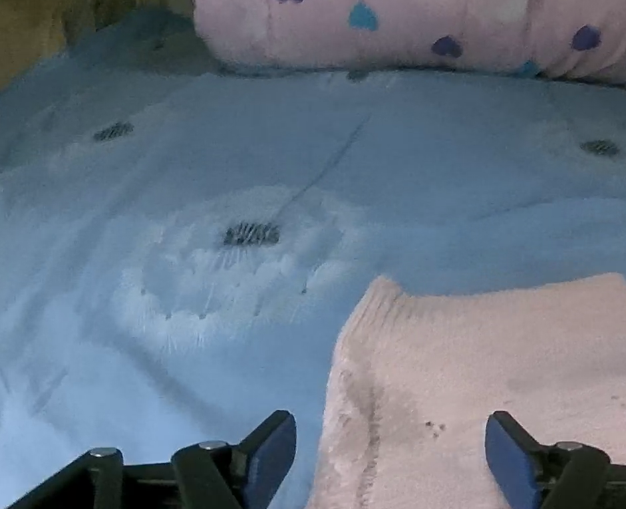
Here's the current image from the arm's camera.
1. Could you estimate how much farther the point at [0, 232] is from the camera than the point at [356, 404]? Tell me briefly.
Around 0.248 m deeper.
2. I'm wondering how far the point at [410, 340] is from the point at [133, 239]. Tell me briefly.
Approximately 0.243 m.
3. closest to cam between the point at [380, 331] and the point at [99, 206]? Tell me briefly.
That would be the point at [380, 331].
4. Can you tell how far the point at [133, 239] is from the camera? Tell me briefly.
About 0.369 m.
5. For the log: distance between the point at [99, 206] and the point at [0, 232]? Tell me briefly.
Approximately 0.121 m.
